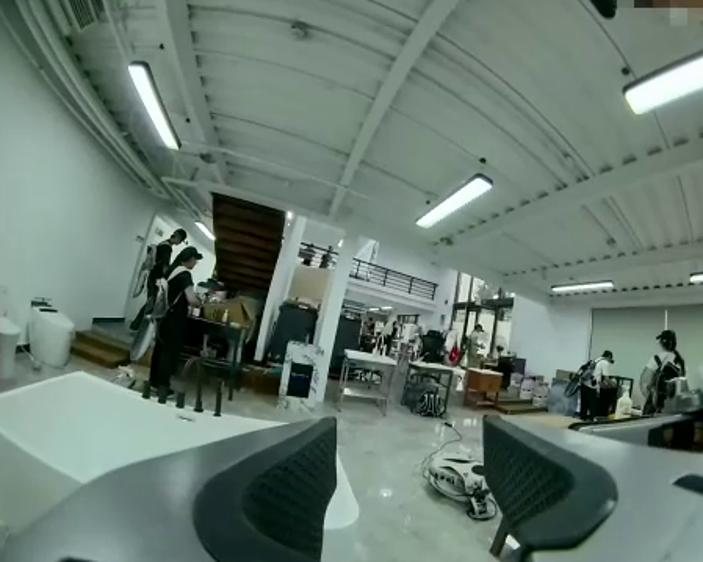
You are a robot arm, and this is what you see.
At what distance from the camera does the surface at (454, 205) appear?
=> roughly 2.3 m
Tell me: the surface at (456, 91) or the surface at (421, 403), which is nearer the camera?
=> the surface at (456, 91)
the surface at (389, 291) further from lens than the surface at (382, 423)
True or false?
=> true
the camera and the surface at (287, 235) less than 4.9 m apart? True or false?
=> true
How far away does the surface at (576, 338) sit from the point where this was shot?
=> roughly 3.5 m
